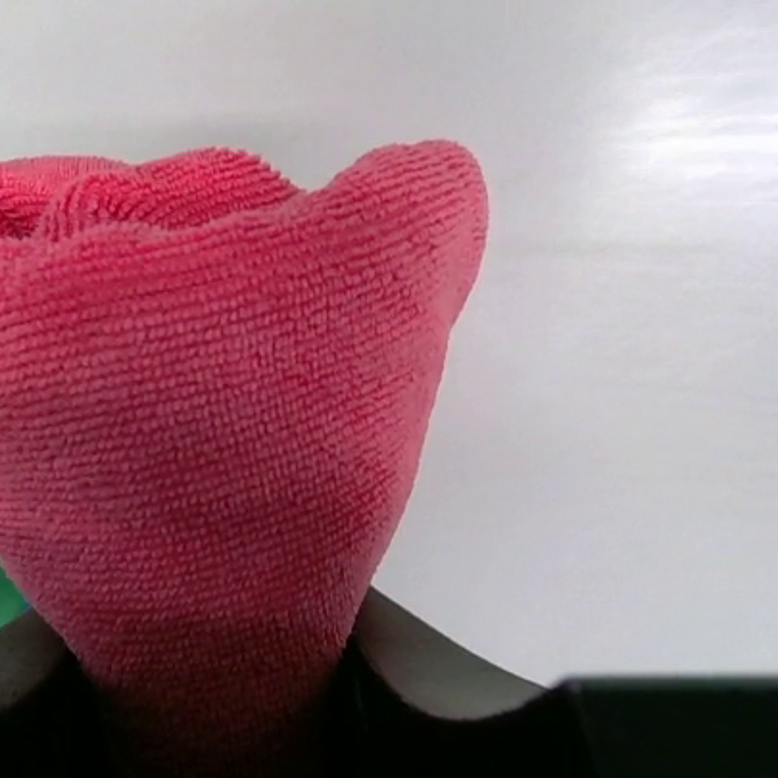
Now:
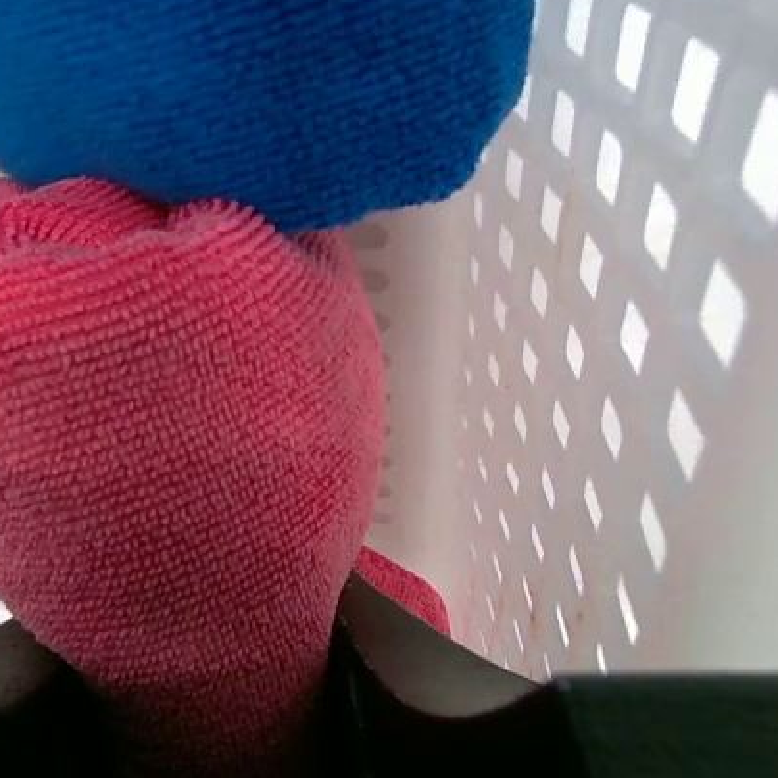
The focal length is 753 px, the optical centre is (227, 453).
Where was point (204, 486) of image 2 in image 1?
moved
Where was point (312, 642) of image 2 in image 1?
on the gripper
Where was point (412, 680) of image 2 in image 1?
on the gripper
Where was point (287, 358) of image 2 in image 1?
moved
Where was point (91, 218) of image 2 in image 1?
moved
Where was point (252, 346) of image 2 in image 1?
moved
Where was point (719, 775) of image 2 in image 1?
on the gripper
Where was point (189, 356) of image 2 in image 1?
moved
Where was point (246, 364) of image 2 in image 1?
moved
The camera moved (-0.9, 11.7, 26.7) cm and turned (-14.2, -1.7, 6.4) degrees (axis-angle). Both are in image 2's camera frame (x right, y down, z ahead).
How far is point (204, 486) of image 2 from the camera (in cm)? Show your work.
In image 1: it moved, so can't triangulate
Depth by eye ≈ 7.4 cm
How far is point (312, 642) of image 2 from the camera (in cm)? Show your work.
In image 1: it moves with the camera, so can't triangulate
Depth by eye ≈ 8.9 cm
